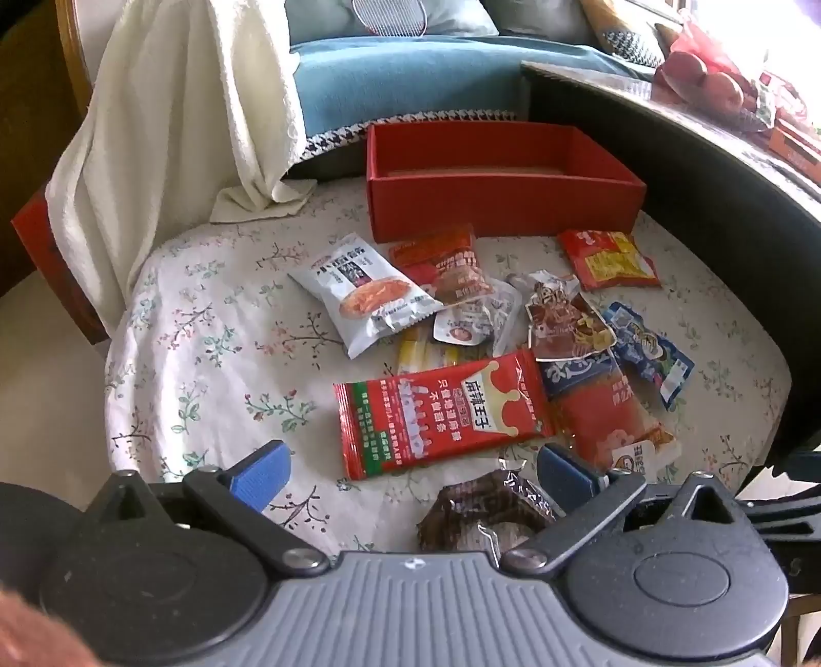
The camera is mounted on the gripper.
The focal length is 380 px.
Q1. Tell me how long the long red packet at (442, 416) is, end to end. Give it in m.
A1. The actual length of the long red packet at (442, 416) is close to 0.133 m.

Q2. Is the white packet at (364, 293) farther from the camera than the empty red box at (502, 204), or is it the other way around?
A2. From the camera's viewpoint, the farther of the white packet at (364, 293) and the empty red box at (502, 204) is the empty red box.

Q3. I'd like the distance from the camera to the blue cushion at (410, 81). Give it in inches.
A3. Along the camera's viewing axis, the blue cushion at (410, 81) is 15.8 in out.

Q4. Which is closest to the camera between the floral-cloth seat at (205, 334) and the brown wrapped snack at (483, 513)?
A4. Of the two, the floral-cloth seat at (205, 334) and the brown wrapped snack at (483, 513), the one nearest the camera is the brown wrapped snack.

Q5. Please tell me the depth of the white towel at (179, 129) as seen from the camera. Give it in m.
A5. The camera is separated from the white towel at (179, 129) by 0.316 m.

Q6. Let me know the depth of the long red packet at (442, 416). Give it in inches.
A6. From where the picture was taken, the long red packet at (442, 416) is about 9.1 in away.

